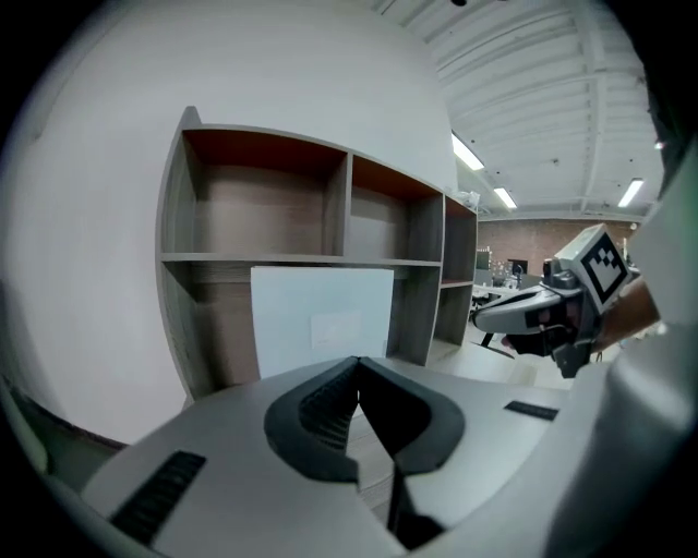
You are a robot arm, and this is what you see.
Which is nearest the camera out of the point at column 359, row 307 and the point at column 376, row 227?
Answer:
point at column 359, row 307
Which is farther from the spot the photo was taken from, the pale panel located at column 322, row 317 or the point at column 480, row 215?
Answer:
point at column 480, row 215
